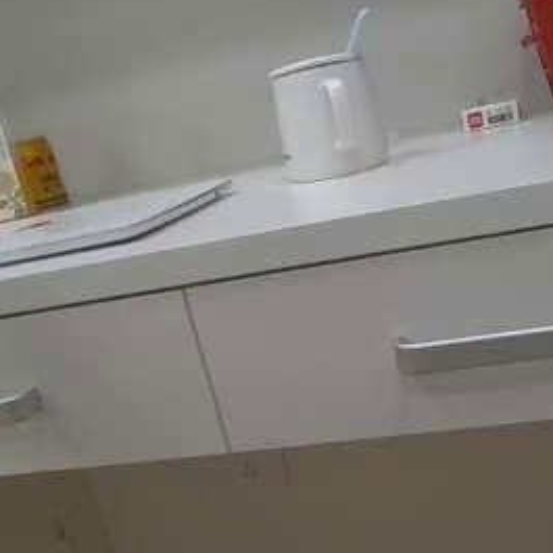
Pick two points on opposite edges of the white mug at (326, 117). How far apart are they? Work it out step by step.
True size ≈ 7.8 cm
Edge pixels: (281, 126), (373, 108)
Apparent size = √((373 - 281)² + (126 - 108)²) = 94 px
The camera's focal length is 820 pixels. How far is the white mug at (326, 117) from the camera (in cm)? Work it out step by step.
Distance from the camera = focal length · true size / apparent size = 820 · 7.8 / 94 = 68.0 cm
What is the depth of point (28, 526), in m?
1.055
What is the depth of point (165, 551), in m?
1.235
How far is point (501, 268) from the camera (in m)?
0.472
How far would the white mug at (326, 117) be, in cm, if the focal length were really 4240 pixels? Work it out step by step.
Distance from the camera = focal length · true size / apparent size = 4240 · 7.8 / 94 = 351.8 cm
